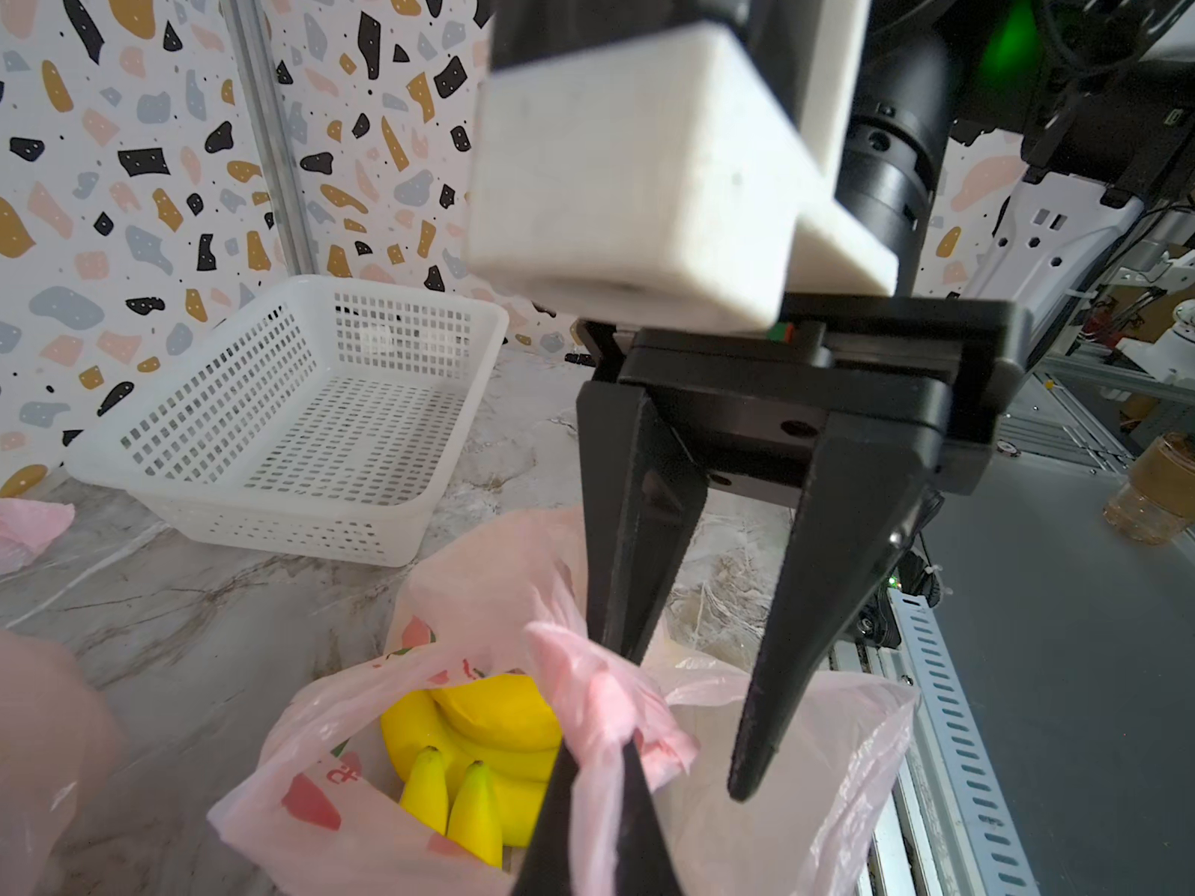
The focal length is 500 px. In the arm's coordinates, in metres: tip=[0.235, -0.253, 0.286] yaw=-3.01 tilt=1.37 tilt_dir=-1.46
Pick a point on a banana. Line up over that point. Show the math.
Banana: pixel (483, 736)
Where the gripper would land: below the picture
Gap right in the picture ~ -0.045 m
Gap up in the picture ~ 0.096 m
Picture right, in the arm's axes = (cos(yaw), sin(yaw)) = (cos(-3.01), sin(-3.01)) = (-0.991, -0.131)
Picture up, in the arm's axes = (-sin(yaw), cos(yaw)) = (0.131, -0.991)
Move = gap right * picture right + gap up * picture up = -0.045 * (-0.991, -0.131) + 0.096 * (0.131, -0.991) = (0.057, -0.089) m
Target = tip + move = (0.235, -0.253) + (0.057, -0.089) = (0.292, -0.342) m
Length of the move = sqrt(0.057**2 + (-0.089)**2) = 0.106 m
Lined up to begin with (within 0.02 m)? 0.106 >= 0.02, so no
